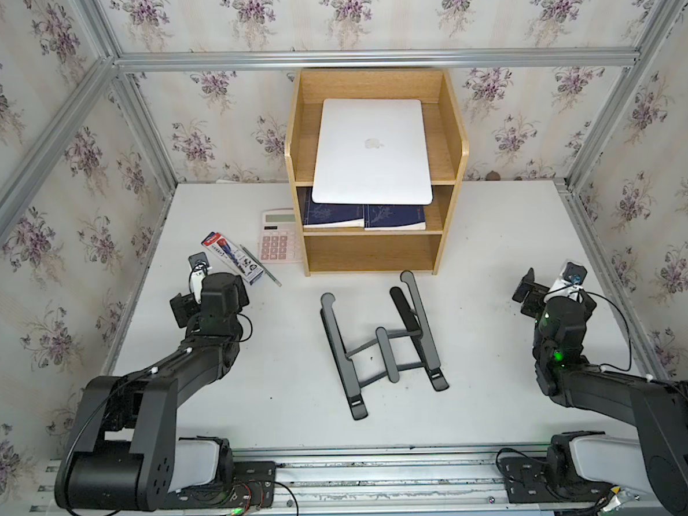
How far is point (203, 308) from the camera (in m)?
0.70
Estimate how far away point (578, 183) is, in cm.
125.2
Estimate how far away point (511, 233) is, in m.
1.11
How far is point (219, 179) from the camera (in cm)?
124.8
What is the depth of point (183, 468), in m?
0.54
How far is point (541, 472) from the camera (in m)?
0.75
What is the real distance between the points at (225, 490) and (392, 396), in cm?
33.8
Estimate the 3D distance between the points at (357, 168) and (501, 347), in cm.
49.7
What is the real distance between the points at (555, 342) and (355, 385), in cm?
37.9
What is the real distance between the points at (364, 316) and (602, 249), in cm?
69.0
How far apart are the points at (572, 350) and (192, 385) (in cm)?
58.6
